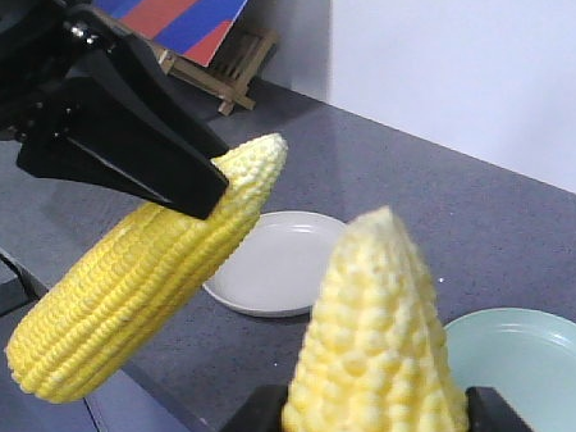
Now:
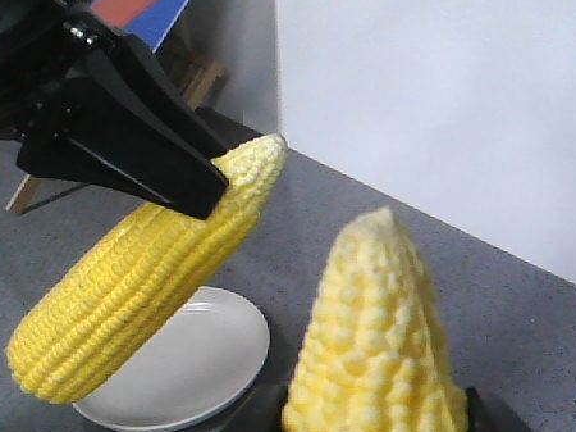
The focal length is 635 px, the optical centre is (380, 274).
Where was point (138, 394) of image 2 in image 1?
[258, 297]
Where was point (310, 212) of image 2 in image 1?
[369, 160]
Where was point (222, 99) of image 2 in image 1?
[271, 70]
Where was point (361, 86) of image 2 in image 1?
[412, 47]
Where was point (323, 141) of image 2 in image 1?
[372, 101]
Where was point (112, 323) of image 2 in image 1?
moved
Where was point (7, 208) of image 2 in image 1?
hidden
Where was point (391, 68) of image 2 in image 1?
[441, 29]
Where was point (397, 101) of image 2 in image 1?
[446, 58]
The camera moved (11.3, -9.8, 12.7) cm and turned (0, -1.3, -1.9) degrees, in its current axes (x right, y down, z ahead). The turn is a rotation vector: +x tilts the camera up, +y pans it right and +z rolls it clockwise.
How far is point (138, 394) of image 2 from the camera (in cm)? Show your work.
Match in image 1: (258, 297)
Lens distortion: small
Corrected for the turn = (258, 297) rotated by (0, 1.3, 1.9) degrees = (272, 293)
Shift in x = 272 − 138 = 134 px
Pixels from centre = 272 − 380 = -108 px
Depth = (focal length × move right − pixels from centre × move ahead) ÷ shift = (635 × 11.3 − (-108) × 12.7) ÷ 134 = (7175.5 − (-1371.6)) ÷ 134 = 8547.1 ÷ 134 = 63.8 cm
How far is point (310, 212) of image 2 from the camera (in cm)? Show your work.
Match in image 1: (369, 160)
Lens distortion: small
Corrected for the turn = (369, 160) rotated by (0, 1.3, 1.9) degrees = (387, 160)
Shift in x = 387 − 310 = 77 px
Pixels from centre = 387 − 380 = 7 px
Depth = (focal length × move right − pixels from centre × move ahead) ÷ shift = (635 × 11.3 − 7 × 12.7) ÷ 77 = (7175.5 − 88.9) ÷ 77 = 7086.6 ÷ 77 = 92.0 cm
